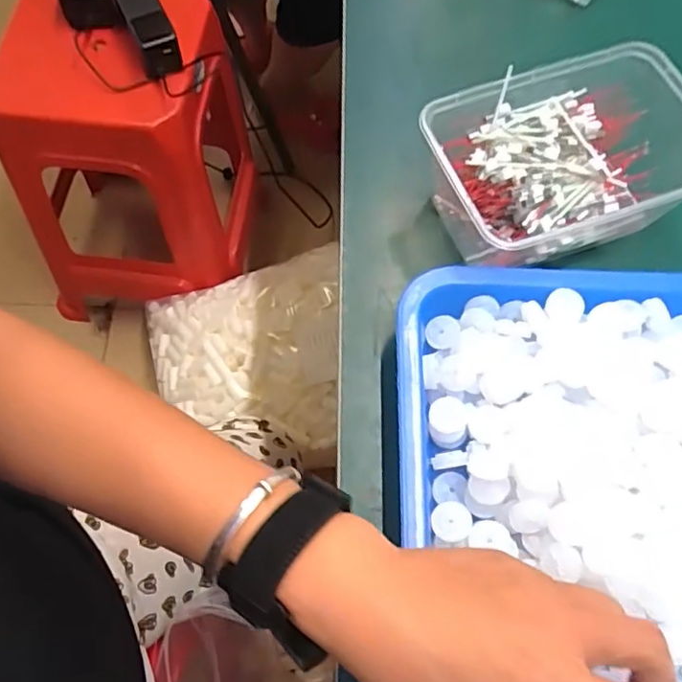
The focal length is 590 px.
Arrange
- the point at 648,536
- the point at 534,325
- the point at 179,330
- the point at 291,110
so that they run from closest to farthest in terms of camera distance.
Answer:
the point at 648,536
the point at 534,325
the point at 179,330
the point at 291,110

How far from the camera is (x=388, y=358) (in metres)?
0.392

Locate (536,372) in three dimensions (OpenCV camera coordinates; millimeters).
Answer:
(113, 20, 353)

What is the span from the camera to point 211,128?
4.395 feet

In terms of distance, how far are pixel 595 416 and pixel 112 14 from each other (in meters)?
0.955

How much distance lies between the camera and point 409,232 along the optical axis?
1.477 ft

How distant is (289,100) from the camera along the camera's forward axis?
1559 millimetres

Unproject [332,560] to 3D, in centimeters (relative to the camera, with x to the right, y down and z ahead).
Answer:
(-0.3, 9.2, 23.5)

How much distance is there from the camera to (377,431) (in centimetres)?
36.3

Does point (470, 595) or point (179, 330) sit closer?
point (470, 595)

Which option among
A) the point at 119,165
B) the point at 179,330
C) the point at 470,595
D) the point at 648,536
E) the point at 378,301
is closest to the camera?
the point at 470,595

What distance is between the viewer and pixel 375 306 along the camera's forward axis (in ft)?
1.334

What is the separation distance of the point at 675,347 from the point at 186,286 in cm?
90.1

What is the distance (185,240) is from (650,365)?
924 millimetres

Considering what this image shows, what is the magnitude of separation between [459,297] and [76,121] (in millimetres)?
733

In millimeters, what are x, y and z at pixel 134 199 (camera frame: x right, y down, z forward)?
(-506, -338, 1451)

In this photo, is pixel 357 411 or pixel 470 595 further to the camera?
pixel 357 411

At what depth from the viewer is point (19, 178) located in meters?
0.983

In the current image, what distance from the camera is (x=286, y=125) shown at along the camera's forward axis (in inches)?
63.17

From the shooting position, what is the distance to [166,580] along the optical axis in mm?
498

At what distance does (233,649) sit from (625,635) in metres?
0.639

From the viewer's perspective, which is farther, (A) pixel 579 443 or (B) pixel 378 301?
(B) pixel 378 301

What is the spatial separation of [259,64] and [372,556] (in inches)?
71.44
